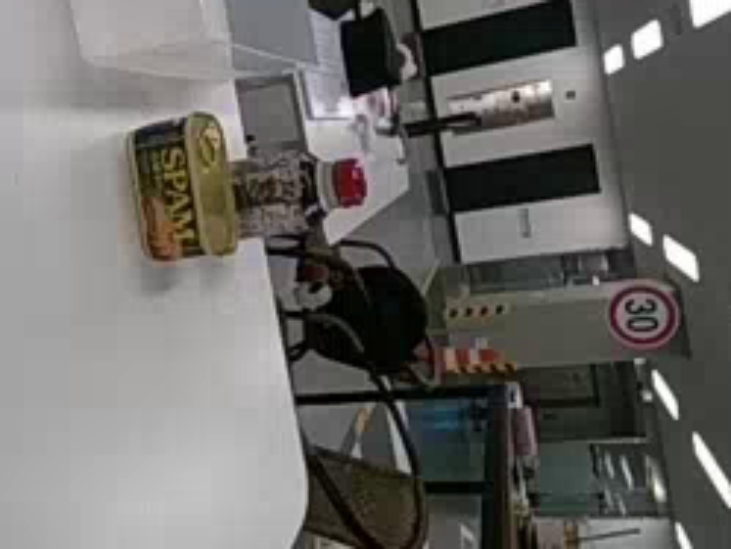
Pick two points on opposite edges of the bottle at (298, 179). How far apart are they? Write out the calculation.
Real size ≈ 6.8 cm
Endpoints: (296, 149), (304, 234)
Size in pixels = √((304 − 296)² + (234 − 149)²) = 85 px
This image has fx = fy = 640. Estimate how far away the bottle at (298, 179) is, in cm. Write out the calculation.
Distance = focal length × real size / size in pixels = 640 × 6.8 / 85 = 51.2 cm
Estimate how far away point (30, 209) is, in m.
0.346
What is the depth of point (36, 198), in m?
0.352
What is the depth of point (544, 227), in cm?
769.9
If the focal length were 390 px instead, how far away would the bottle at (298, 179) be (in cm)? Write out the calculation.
Distance = focal length × real size / size in pixels = 390 × 6.8 / 85 = 31.2 cm
